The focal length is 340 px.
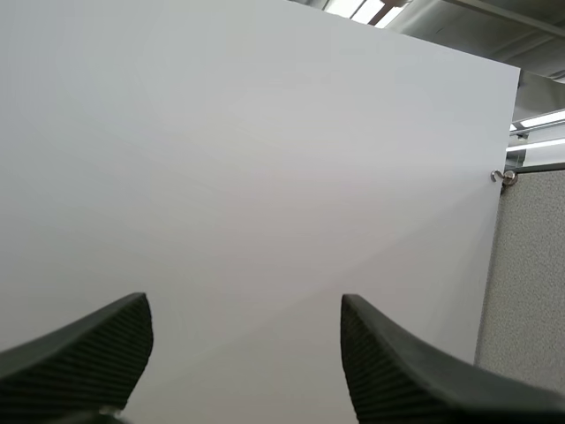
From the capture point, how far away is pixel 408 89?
44.8 centimetres

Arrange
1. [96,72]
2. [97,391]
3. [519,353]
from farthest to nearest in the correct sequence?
[519,353]
[96,72]
[97,391]

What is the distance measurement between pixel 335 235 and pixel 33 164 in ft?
1.11

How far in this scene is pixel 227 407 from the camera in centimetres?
41.5

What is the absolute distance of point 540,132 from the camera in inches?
126.35

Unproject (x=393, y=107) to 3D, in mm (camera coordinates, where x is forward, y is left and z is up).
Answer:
(444, -141, 141)

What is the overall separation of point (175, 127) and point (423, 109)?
1.053 ft

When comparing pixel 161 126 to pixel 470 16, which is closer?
pixel 161 126

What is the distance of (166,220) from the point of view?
375 mm

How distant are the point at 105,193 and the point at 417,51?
419 mm

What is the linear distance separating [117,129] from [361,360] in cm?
34.8

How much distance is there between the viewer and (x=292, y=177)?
413 millimetres

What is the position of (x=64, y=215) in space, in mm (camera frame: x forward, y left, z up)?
(345, 225, 1)

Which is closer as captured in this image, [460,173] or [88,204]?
[88,204]

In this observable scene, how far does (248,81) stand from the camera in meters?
0.39

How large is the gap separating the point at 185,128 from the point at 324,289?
25.6 centimetres

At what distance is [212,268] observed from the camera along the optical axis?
1.299ft

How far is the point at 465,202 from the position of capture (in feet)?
1.62

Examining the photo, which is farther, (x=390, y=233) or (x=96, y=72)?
(x=390, y=233)

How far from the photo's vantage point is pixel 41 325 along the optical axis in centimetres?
35.1

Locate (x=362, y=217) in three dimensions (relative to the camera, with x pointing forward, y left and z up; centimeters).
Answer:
(44.7, -10.1, -0.3)

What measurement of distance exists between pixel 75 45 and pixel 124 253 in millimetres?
214

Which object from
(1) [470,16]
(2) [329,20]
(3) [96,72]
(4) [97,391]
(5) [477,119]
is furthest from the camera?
(1) [470,16]
